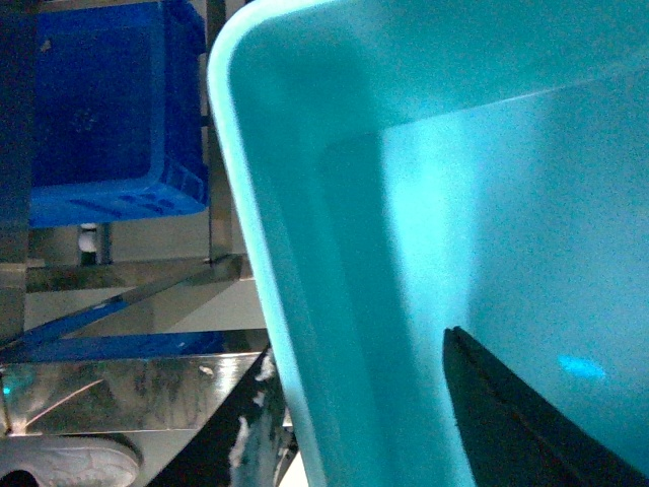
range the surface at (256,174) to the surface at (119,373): 6.2 inches.
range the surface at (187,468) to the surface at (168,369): 5.5 inches.
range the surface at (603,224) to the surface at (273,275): 5.8 inches.
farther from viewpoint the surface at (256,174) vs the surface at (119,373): The surface at (119,373).
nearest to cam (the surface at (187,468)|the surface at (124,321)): The surface at (187,468).
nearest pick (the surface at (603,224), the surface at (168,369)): The surface at (603,224).
